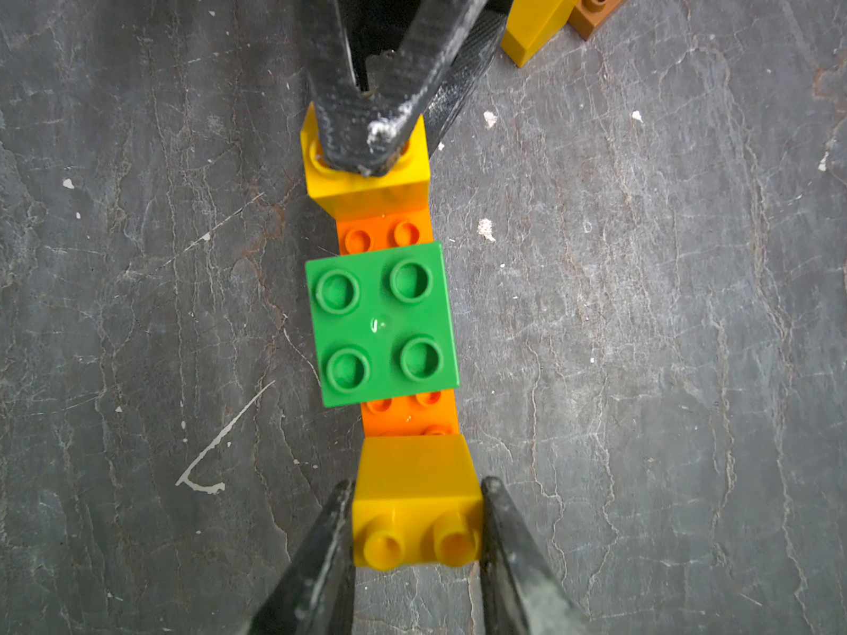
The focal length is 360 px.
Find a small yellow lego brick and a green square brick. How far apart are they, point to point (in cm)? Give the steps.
Small yellow lego brick: pixel (417, 504), depth ≈ 8.1 cm
Green square brick: pixel (379, 294), depth ≈ 9.2 cm
Difference across the image ≈ 4.6 cm
Depth difference = 9.2 - 8.1 = 1.1 cm
Total distance = √(difference across the image² + depth difference²) = √(4.6² + 1.1²) = 4.7 cm
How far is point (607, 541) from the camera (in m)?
0.170
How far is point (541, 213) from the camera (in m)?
0.174
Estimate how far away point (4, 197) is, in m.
0.183
